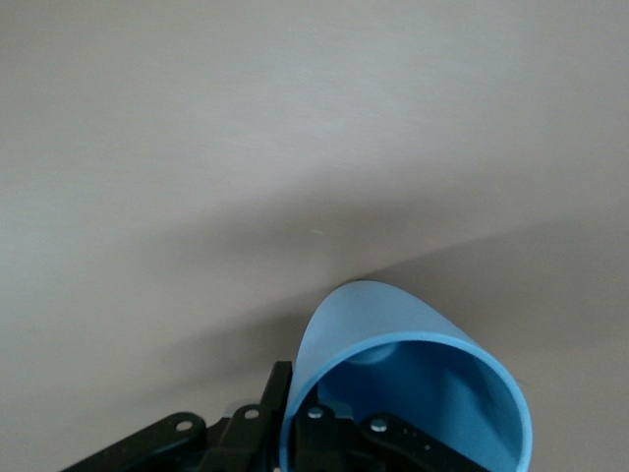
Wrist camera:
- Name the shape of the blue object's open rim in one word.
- Round
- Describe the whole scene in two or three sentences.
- A light blue cup lies at the bottom of the view with its open end facing the camera. Black gripper fingers with metal screws reach in from the bottom edge, with one at the cup's opening. The rest of the view is a plain greyish surface with soft shadows.
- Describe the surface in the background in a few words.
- A plain, smooth greyish surface
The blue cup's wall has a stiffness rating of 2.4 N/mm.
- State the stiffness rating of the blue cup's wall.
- 2.4 N/mm
- How far off is the cup @ (383, 324) from whoever took this picture? In cm, please.
- approx. 12.8 cm
